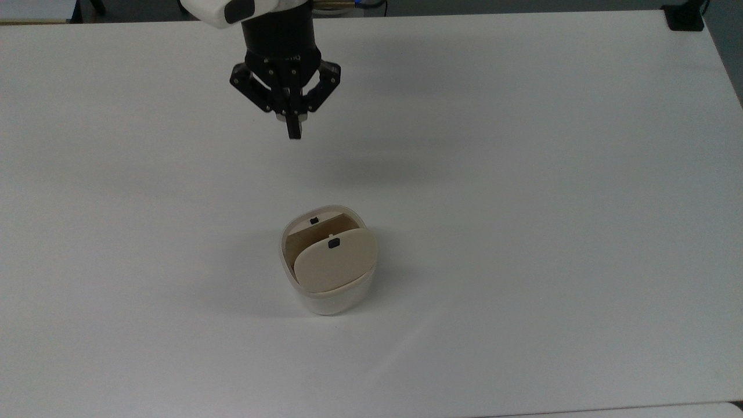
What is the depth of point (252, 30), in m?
0.52
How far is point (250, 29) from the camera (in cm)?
52.4
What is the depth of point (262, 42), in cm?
52.7
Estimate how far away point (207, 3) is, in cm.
46.0
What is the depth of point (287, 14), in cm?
51.6
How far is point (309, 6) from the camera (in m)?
0.54
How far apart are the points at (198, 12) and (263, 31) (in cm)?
6.8
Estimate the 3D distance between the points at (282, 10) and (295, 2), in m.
0.02
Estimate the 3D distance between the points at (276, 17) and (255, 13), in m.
0.03
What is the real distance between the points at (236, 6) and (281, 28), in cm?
5.8
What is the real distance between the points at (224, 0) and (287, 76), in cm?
13.6
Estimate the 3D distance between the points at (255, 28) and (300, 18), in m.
0.05
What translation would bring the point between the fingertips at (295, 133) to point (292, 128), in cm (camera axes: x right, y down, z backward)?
-0.2, -0.5, 0.9
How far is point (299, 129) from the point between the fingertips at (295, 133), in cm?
1.7
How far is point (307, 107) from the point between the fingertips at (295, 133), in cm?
5.5
